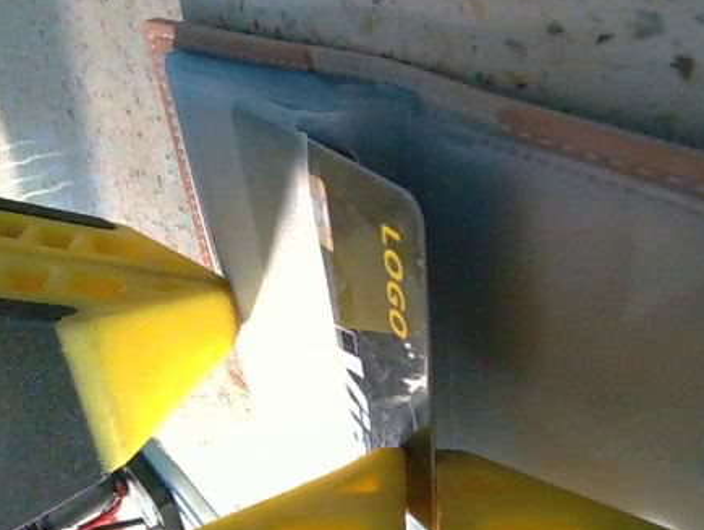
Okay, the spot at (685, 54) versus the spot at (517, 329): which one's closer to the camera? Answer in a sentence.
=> That's the spot at (685, 54).
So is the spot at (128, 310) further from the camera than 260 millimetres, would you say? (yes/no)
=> no
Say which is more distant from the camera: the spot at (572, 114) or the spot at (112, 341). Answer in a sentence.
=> The spot at (112, 341) is more distant.
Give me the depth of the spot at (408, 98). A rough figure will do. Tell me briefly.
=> Looks like 89 millimetres.
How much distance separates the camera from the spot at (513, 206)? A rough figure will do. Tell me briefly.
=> Depth: 82 millimetres.
